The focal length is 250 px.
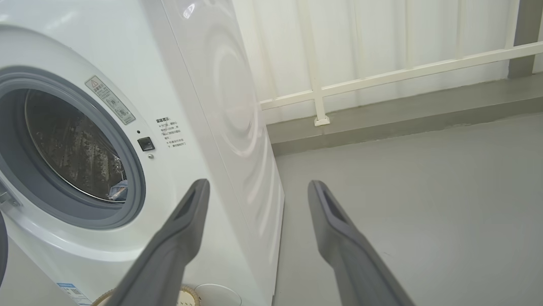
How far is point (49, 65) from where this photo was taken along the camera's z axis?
0.348 m

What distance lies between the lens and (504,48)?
1115 millimetres

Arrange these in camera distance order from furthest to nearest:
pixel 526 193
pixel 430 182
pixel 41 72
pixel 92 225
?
1. pixel 430 182
2. pixel 526 193
3. pixel 92 225
4. pixel 41 72

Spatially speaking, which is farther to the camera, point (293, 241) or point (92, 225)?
point (293, 241)

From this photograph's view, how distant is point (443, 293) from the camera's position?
20.61 inches

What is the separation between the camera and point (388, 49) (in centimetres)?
118.7

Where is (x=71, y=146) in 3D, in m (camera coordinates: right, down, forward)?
(-0.600, -0.020, 0.703)

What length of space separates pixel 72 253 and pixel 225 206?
43.3cm

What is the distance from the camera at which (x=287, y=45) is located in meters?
1.214

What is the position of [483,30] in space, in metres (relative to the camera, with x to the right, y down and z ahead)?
(0.887, -0.512, 1.104)

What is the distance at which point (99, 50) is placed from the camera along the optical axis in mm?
311

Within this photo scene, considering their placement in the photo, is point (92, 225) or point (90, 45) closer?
point (90, 45)

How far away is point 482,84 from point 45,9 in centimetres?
163.8

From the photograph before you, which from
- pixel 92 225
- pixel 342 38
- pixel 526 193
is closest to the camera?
pixel 92 225

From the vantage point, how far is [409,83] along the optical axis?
4.293 ft

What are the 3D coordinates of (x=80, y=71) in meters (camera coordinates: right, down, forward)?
(-0.278, -0.120, 0.348)

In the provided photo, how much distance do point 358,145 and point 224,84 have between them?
0.858 metres

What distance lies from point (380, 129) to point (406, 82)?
1.099 ft

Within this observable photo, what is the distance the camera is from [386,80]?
1214 millimetres

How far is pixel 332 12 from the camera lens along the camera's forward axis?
114.3cm

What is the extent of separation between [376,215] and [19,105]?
93.1 cm

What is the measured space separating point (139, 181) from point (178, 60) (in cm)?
22.5

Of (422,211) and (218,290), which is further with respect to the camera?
(422,211)
